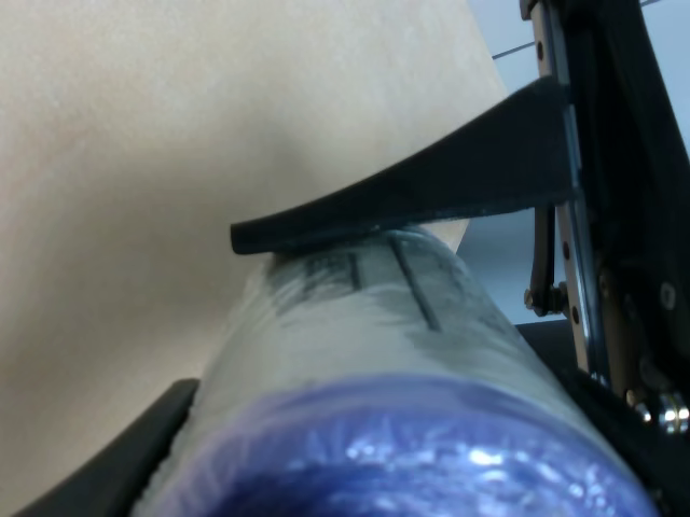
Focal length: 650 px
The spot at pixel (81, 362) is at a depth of 0.212m.
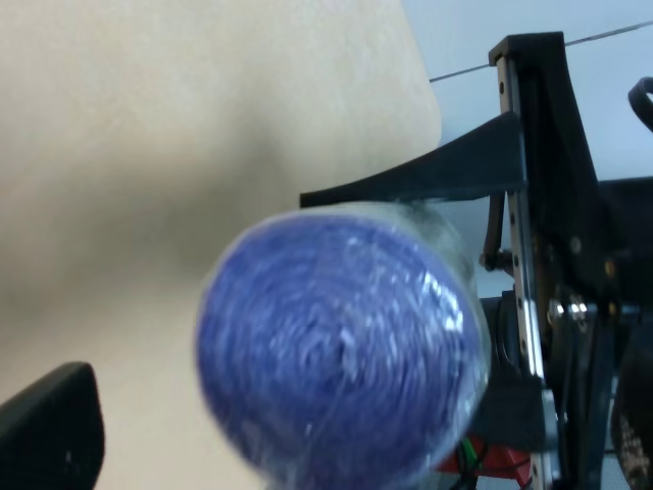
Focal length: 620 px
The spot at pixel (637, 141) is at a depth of 0.695m.
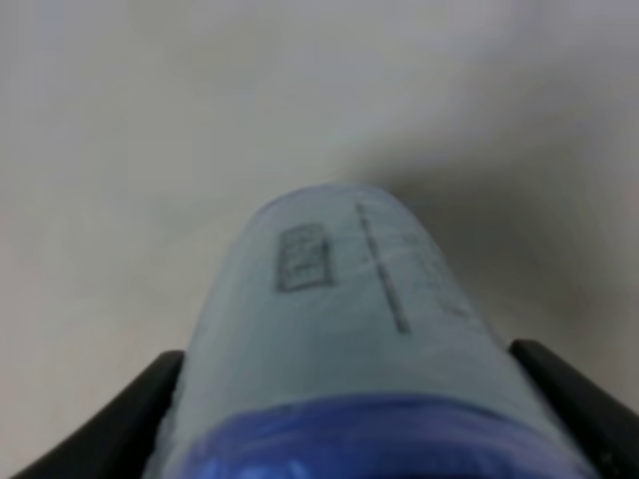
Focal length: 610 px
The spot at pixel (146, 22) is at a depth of 0.236m.
